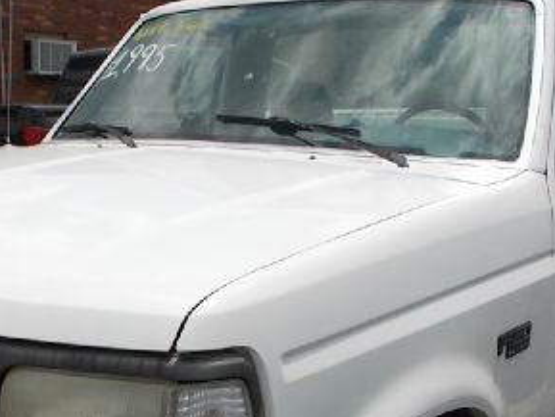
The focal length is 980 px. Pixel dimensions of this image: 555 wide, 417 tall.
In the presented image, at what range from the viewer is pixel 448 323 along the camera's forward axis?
7.54 feet

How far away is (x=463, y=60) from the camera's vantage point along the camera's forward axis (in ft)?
10.3

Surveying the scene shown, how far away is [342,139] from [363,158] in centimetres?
12

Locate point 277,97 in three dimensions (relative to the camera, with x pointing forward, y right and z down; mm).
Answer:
(3305, -2, -364)

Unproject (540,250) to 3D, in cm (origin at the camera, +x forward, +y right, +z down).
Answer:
(278, 73, 12)

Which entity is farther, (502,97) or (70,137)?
(70,137)

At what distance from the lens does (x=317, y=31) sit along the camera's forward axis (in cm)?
339

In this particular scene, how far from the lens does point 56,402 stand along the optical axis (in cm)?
167

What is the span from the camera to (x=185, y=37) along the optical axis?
3766 millimetres

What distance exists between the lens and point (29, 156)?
313cm

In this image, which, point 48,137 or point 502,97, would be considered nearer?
point 502,97

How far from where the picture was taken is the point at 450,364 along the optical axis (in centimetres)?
230

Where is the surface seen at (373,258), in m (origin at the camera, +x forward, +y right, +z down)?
(2.08, 0.20, 0.11)

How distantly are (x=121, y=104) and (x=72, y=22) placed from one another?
11855 mm

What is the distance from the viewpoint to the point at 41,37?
14563mm

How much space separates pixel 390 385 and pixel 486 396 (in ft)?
1.55

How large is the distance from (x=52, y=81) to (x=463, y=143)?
40.8 ft

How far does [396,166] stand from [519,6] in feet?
2.61

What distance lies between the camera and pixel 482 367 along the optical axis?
245 cm

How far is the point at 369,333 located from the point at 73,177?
103 centimetres
